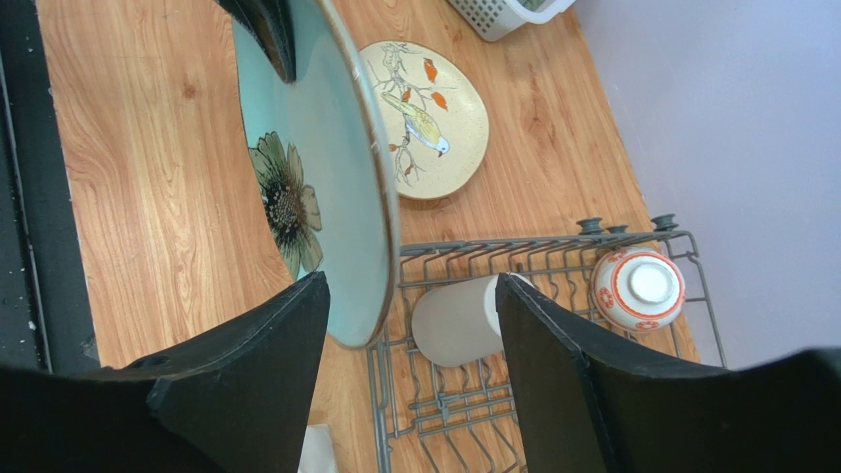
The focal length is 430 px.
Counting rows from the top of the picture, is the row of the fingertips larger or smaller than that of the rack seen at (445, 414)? smaller
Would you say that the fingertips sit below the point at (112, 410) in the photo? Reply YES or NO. NO
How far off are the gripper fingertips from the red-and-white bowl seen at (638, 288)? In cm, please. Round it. about 44 cm
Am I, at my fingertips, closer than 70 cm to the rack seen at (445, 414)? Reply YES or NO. YES
